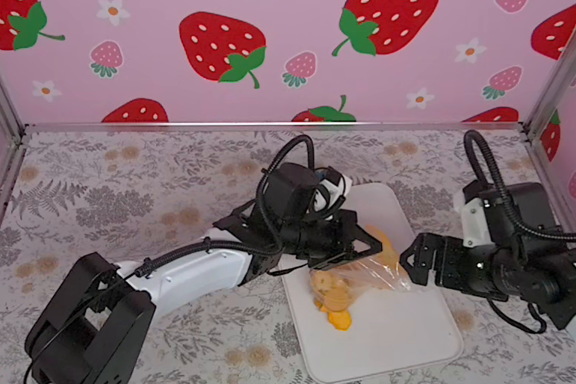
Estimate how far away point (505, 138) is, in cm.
123.1
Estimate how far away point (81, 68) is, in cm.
115.8
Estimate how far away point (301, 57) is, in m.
1.14
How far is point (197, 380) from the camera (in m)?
0.88
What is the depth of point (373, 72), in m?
1.17
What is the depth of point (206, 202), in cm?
111.6
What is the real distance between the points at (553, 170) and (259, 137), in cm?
66.3
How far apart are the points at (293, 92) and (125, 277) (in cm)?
76.9
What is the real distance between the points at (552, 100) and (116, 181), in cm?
95.8
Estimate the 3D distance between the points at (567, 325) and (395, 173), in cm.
65.0
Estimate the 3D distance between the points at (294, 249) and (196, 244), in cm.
19.2
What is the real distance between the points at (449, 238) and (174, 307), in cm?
35.6
